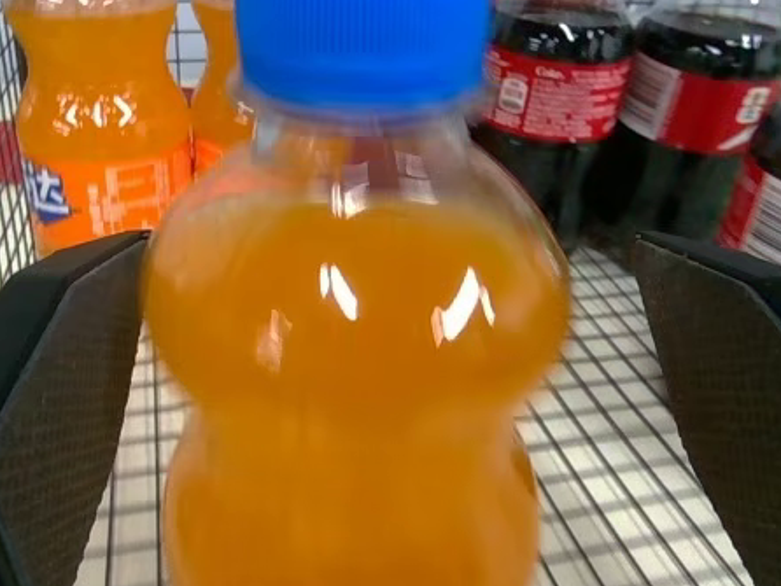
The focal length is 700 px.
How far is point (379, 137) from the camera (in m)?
0.076
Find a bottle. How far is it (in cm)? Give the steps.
Location: (104, 130)
Edges: (29, 59), (164, 43)
Span in pixels = √((164 - 29)² + (59 - 43)²) = 136 px
True span ≈ 4.6 cm
Distance from the camera = focal length × true span / span in pixels = 700 × 4.6 / 136 = 23.7 cm
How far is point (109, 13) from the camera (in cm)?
22.9
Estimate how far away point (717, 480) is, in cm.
8.0
